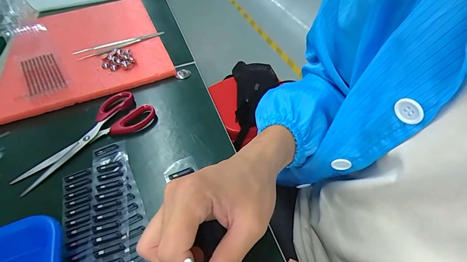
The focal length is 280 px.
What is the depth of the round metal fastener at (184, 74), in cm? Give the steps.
Opposite edges: (176, 74), (191, 74)
Physical size across the line of sight ≈ 2.4 cm
Size in pixels = 191 - 176 = 15 px
Distance from the camera = focal length · physical size / size in pixels = 280 · 2.4 / 15 = 44.8 cm
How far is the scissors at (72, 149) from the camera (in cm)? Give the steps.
Opposite edges: (9, 184), (150, 105)
Physical size across the line of sight ≈ 20.2 cm
Size in pixels = √((150 - 9)² + (184 - 105)²) = 162 px
Distance from the camera = focal length · physical size / size in pixels = 280 · 20.2 / 162 = 34.9 cm
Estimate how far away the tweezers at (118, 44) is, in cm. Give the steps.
Opposite edges: (74, 54), (164, 32)
Physical size across the line of sight ≈ 16.1 cm
Size in pixels = √((164 - 74)² + (54 - 32)²) = 93 px
Distance from the camera = focal length · physical size / size in pixels = 280 · 16.1 / 93 = 48.5 cm
